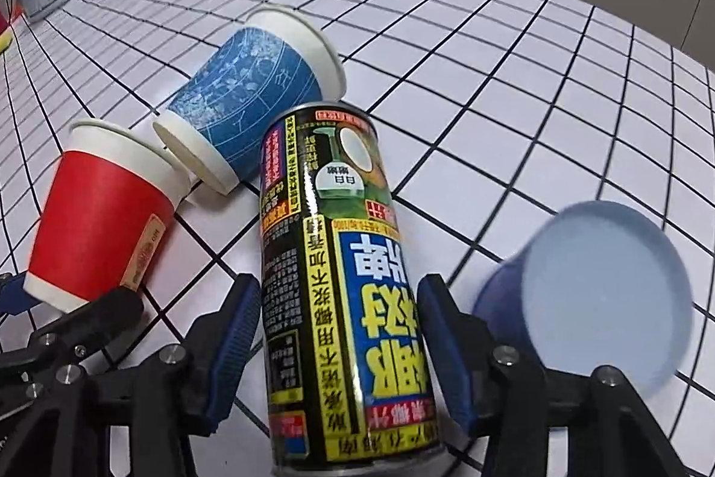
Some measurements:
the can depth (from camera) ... 10.1 cm.
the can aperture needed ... 4.6 cm.
